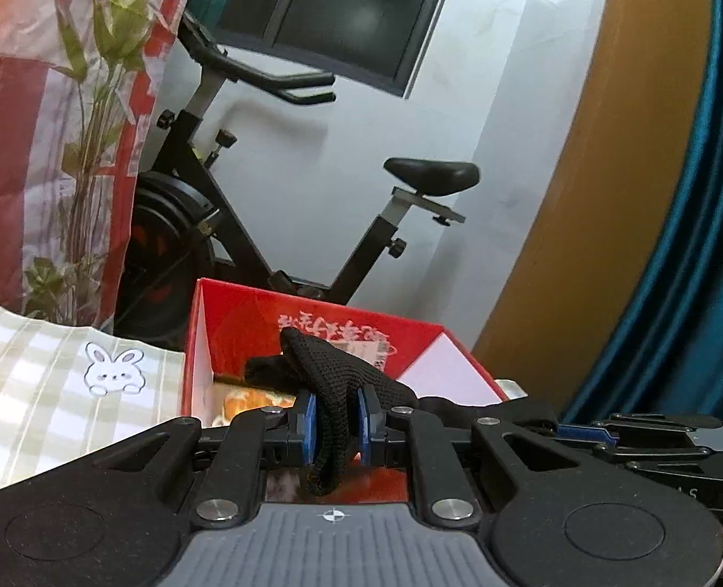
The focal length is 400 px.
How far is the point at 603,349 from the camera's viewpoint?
0.823 metres

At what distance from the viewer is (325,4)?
1.149 m

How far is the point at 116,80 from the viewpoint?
57.4cm

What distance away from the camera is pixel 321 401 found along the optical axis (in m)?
0.133

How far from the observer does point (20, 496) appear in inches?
1.79

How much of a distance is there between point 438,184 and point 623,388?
68.9 cm

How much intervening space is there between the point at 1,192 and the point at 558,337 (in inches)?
42.29

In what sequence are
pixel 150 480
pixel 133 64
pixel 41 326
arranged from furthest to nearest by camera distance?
pixel 133 64 → pixel 41 326 → pixel 150 480

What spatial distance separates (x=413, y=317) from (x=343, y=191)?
0.492m

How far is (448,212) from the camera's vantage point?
1032 millimetres

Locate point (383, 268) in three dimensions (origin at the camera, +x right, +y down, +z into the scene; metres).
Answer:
(0.076, -0.087, 1.374)

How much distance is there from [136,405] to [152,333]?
2.711 ft

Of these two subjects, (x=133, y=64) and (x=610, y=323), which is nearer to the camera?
(x=133, y=64)

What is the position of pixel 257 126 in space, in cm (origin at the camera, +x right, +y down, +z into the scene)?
(-32.6, -53.6, 117.2)

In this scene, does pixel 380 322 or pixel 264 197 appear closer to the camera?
pixel 380 322

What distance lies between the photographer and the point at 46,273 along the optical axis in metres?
0.572

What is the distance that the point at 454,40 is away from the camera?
3.636 ft

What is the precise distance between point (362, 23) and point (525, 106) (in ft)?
2.176

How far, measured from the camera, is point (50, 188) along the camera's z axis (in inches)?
20.04

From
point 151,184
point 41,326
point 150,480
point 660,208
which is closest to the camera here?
point 150,480

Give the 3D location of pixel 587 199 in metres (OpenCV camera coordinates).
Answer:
(0.458, -0.189, 0.699)

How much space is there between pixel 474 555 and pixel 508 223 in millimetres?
975

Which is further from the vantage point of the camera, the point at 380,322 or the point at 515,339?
the point at 515,339
